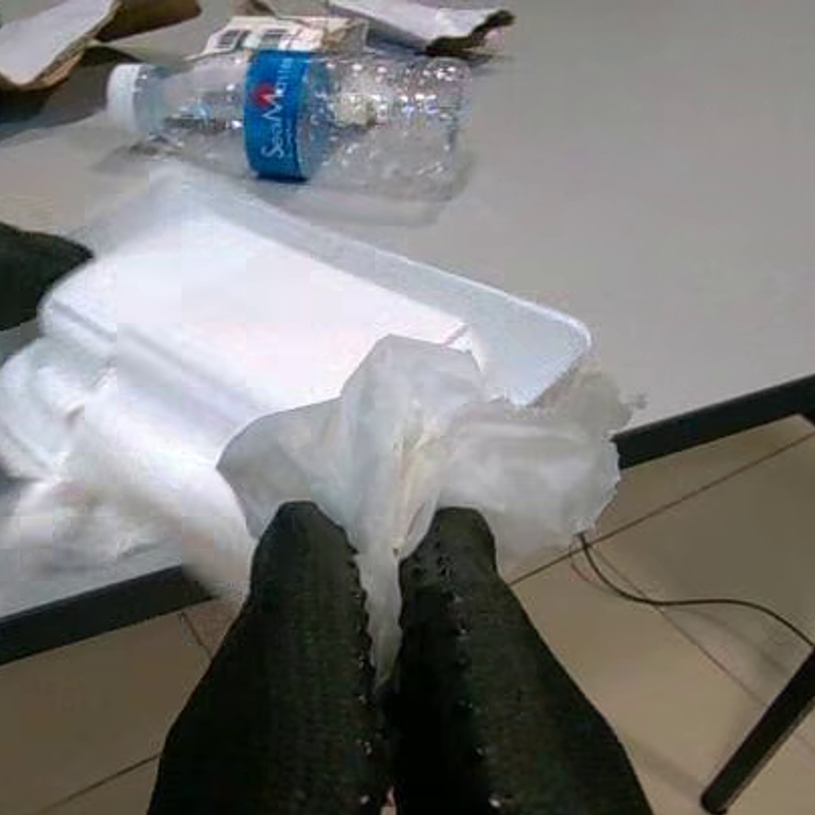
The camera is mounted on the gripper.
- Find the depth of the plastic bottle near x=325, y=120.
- 33.3 centimetres
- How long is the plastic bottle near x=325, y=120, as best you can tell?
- 15.3 centimetres
